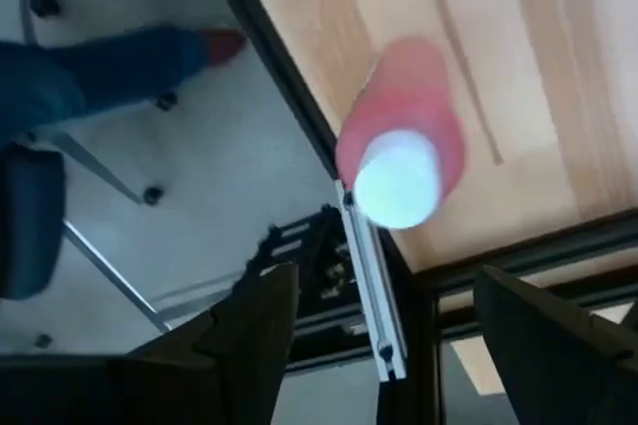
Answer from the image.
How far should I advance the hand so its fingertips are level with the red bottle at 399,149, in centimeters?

around 2.4 centimeters

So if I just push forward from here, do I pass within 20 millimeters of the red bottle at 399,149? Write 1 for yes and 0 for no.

0

